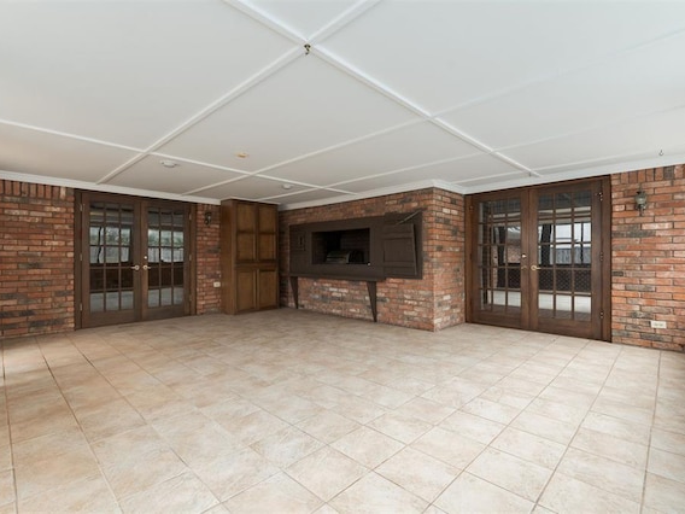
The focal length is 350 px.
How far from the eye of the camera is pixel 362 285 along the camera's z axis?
6391 millimetres

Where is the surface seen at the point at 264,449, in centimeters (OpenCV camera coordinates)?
(-47, 116, 208)

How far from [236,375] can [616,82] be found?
3.78 m

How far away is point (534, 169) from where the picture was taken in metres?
4.74

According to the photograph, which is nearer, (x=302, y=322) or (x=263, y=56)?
(x=263, y=56)

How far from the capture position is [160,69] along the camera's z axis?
216 cm

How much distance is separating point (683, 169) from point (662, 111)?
1.94 metres

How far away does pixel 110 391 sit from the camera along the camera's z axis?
9.51ft

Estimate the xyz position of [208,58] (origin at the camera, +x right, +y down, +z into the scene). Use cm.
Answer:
(-80, -118, 204)

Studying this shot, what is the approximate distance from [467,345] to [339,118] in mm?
3204

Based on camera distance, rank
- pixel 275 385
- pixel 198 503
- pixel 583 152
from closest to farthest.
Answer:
pixel 198 503 → pixel 275 385 → pixel 583 152

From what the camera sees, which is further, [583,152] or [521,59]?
[583,152]

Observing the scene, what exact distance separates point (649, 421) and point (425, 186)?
3.76m

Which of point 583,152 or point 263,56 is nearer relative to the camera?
point 263,56

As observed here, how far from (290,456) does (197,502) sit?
21.6 inches

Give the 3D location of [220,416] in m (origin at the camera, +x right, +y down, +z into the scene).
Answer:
(-0.89, 1.15, 2.47)

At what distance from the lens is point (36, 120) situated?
2876mm

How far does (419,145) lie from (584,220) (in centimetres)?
288

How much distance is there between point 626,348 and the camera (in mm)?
4461

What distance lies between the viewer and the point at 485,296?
5.98 m

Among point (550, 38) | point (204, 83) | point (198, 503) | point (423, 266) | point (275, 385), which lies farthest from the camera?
point (423, 266)

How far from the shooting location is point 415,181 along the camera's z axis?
5.41 metres

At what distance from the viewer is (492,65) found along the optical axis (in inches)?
86.5
